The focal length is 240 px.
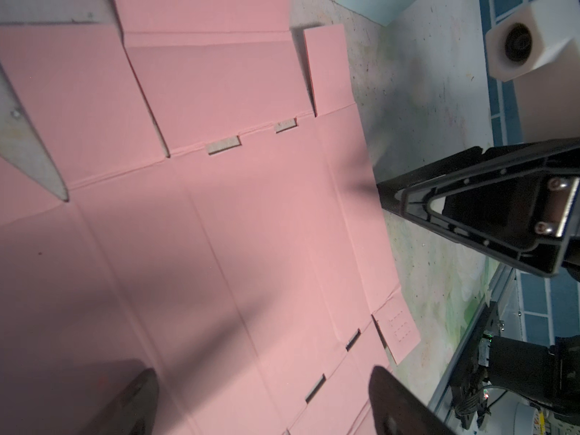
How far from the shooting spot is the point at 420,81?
29.4 centimetres

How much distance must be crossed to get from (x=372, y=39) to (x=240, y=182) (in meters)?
0.186

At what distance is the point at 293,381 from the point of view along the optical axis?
139 millimetres

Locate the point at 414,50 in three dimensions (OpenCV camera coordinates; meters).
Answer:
(0.127, -0.161, 0.287)

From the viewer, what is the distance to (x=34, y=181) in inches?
2.80

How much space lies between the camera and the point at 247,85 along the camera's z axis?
5.26 inches

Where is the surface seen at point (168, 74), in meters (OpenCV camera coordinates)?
(-0.053, -0.057, 0.105)

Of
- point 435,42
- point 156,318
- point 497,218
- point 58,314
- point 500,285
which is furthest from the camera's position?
point 500,285

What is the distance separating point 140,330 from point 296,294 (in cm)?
8.6

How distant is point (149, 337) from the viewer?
0.089 metres

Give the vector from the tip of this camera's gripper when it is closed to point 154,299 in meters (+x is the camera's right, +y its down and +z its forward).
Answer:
(-0.044, -0.027, 0.003)

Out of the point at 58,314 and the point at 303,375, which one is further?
the point at 303,375

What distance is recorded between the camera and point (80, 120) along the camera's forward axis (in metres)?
0.081

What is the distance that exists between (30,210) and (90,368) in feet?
0.178

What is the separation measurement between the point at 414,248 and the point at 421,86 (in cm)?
16.6

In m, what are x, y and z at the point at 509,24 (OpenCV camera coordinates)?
(0.126, -0.104, 0.169)

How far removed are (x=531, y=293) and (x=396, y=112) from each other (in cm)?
59.9

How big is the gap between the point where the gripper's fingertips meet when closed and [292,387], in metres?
0.062

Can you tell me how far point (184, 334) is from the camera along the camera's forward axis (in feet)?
0.325

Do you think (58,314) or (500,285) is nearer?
(58,314)

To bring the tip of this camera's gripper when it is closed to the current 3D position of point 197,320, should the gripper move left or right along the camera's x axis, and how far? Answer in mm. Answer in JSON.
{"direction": "left", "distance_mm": 30}

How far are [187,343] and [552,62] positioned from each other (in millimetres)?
241

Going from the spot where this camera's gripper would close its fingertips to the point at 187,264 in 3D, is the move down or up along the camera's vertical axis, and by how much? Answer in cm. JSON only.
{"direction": "up", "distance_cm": 3.8}

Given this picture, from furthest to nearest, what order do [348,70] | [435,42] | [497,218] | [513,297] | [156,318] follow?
[513,297], [435,42], [348,70], [497,218], [156,318]

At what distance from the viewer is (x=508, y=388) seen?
326 mm

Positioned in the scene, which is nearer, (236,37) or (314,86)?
(236,37)

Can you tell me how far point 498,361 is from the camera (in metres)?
0.337
